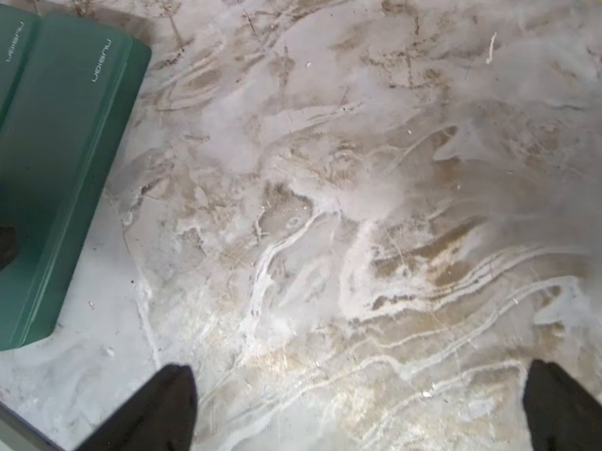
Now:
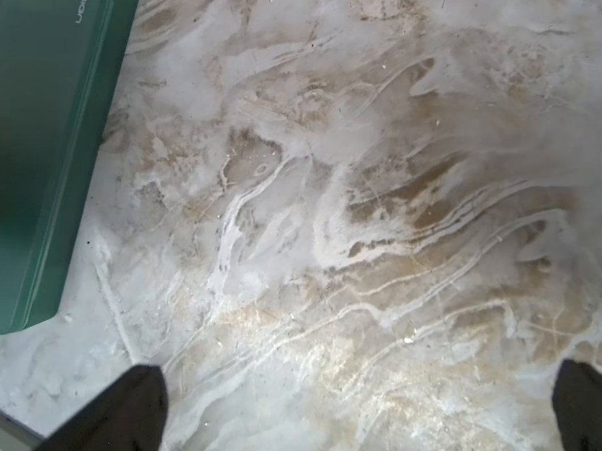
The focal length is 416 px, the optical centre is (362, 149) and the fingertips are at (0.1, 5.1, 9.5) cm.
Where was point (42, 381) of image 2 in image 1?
[84, 410]
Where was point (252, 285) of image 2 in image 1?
[281, 331]
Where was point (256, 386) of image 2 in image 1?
[281, 429]
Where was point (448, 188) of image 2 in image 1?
[467, 249]
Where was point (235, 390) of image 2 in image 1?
[262, 431]
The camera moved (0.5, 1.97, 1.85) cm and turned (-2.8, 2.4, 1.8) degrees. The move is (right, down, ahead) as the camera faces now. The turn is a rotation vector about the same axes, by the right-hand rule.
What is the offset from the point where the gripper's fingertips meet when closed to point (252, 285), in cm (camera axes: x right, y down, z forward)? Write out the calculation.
Match in image 1: (281, 331)
Lens distortion: small, but non-square pixels can throw off triangulation
Depth ≈ 22.4 cm
Right of the camera ≈ -5.9 cm
Down from the camera ≈ 6.8 cm
Offset = (right, down, depth) - fingertips = (-5.9, 6.8, 22.4) - (0.1, 5.1, 9.5) = (-6.0, 1.7, 12.9) cm
Between the fingers? no
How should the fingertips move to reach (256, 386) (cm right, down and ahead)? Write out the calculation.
Match in image 1: (281, 429)
Lens distortion: small, but non-square pixels can throw off triangulation
Depth ≈ 21.8 cm
Right of the camera ≈ -5.6 cm
Down from the camera ≈ 11.6 cm
Offset = (right, down, depth) - fingertips = (-5.6, 11.6, 21.8) - (0.1, 5.1, 9.5) = (-5.7, 6.5, 12.3) cm
Between the fingers? no
